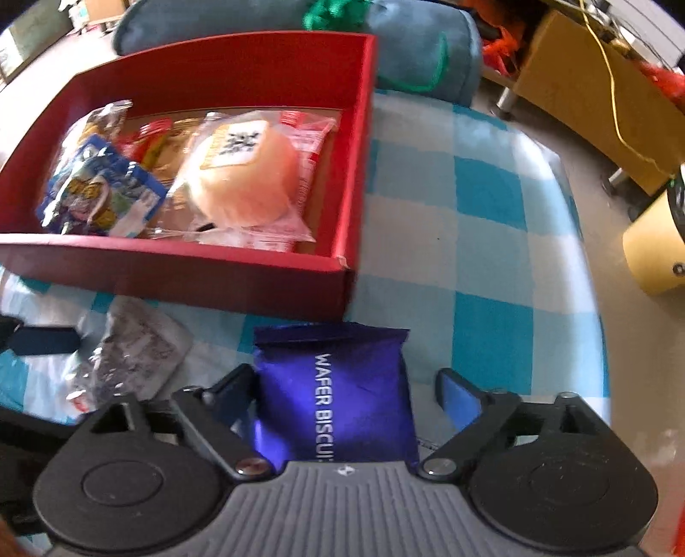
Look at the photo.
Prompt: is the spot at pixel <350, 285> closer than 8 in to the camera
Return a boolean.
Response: true

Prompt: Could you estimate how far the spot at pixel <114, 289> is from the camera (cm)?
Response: ~15.4 cm

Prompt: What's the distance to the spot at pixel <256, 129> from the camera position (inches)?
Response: ~5.4 in

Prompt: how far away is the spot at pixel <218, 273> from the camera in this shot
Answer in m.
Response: ~0.114 m

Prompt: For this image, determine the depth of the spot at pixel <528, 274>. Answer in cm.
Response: ~18.3 cm

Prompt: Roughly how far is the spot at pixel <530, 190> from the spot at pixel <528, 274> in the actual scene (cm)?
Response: ~7.4 cm

